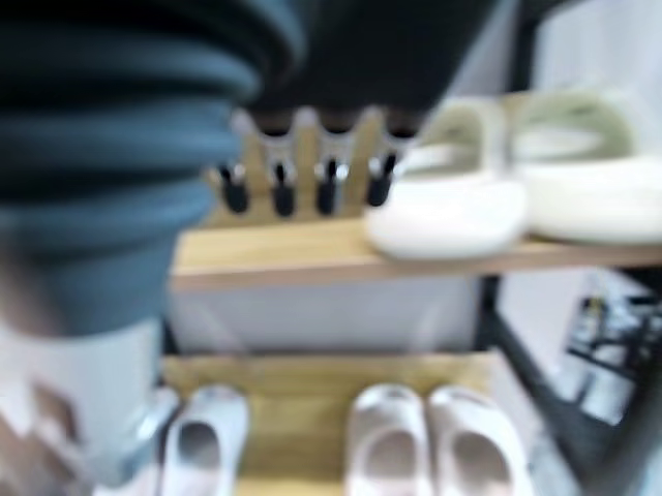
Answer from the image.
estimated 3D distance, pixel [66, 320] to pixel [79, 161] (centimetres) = 3.3
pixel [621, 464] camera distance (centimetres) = 23.1
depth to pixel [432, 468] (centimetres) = 43.1
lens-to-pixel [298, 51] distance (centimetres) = 6.6
